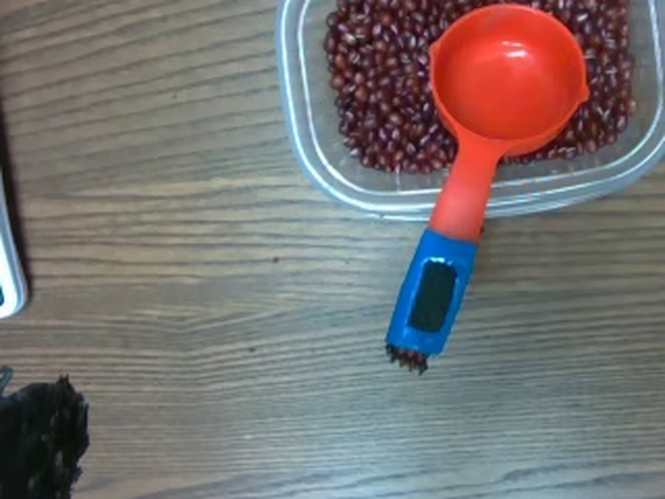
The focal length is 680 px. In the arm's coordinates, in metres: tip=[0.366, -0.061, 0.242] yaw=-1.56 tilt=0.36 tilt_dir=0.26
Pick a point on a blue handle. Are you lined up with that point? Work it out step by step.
Blue handle: pixel (431, 298)
Where the gripper would land: (459, 230)
Offset right in the image ~ -0.010 m
Offset up in the image ~ -0.025 m
Image right, in the arm's axes = (cos(yaw), sin(yaw)) = (cos(-1.56), sin(-1.56)) = (0.011, -1.000)
Image up, in the arm's axes = (-sin(yaw), cos(yaw)) = (1.000, 0.011)
Move = offset right * image right + offset up * image up = -0.010 * (0.011, -1.000) + (-0.025) * (1.000, 0.011) = (-0.025, 0.010) m
Target = tip + move = (0.366, -0.061) + (-0.025, 0.010) = (0.341, -0.051) m
Distance to move = sqrt((-0.025)**2 + 0.010**2) = 0.027 m
Lined up (within 0.02 m)? 0.027 >= 0.02, so no
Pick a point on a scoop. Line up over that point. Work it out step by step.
Scoop: pixel (510, 63)
Where the gripper would land: (459, 230)
Offset right in the image ~ 0.020 m
Offset up in the image ~ 0.066 m
Image right, in the arm's axes = (cos(yaw), sin(yaw)) = (cos(-1.56), sin(-1.56)) = (0.011, -1.000)
Image up, in the arm's axes = (-sin(yaw), cos(yaw)) = (1.000, 0.011)
Move = offset right * image right + offset up * image up = 0.020 * (0.011, -1.000) + 0.066 * (1.000, 0.011) = (0.066, -0.019) m
Target = tip + move = (0.366, -0.061) + (0.066, -0.019) = (0.432, -0.080) m
Distance to move = sqrt(0.066**2 + (-0.019)**2) = 0.069 m
Lined up to begin with (within 0.02 m)? 0.069 >= 0.02, so no
